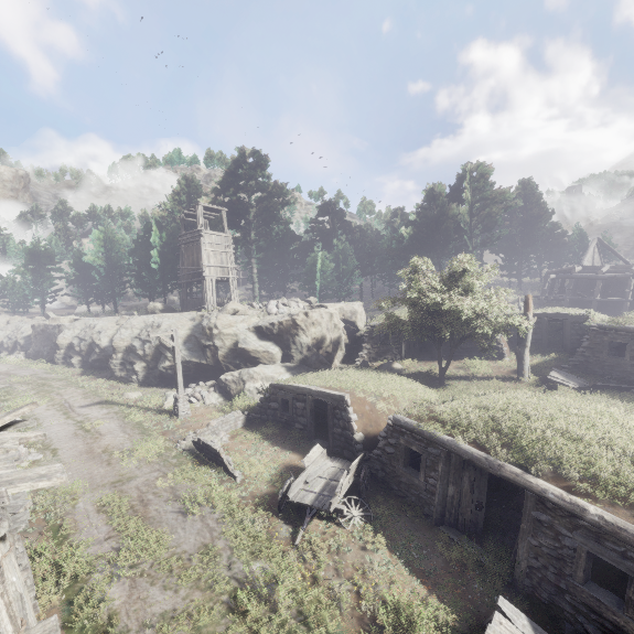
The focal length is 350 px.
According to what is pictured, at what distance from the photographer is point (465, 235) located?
3534 cm

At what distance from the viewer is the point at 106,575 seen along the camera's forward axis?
882 centimetres

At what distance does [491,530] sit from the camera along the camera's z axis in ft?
34.6

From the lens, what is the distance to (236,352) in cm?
2288

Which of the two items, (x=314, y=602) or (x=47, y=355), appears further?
(x=47, y=355)

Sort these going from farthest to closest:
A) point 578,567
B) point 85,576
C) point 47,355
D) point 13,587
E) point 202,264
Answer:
point 47,355 → point 202,264 → point 85,576 → point 578,567 → point 13,587

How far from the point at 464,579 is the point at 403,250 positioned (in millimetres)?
32614

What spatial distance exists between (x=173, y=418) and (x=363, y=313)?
18.4 metres

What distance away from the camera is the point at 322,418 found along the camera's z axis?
17.3 meters

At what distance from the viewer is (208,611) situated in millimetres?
7912

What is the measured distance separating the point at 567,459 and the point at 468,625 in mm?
4556

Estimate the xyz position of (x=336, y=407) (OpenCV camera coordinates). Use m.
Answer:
(0.85, 3.88, 14.95)

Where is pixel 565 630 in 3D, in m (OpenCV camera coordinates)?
(5.54, 7.00, 7.72)

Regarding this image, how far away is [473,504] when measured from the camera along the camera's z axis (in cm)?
1049

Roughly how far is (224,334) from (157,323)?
23.3ft

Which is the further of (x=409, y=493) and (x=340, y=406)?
(x=340, y=406)

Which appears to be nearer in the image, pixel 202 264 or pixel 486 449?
pixel 486 449

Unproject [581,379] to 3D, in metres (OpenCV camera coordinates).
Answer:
(14.13, 3.39, 18.90)

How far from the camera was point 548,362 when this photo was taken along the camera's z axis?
21.4 meters

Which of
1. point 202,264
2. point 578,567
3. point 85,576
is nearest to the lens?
point 578,567

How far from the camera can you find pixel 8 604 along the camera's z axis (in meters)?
4.49

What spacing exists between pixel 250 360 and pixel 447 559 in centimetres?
1576

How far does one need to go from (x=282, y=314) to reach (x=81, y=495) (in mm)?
15152
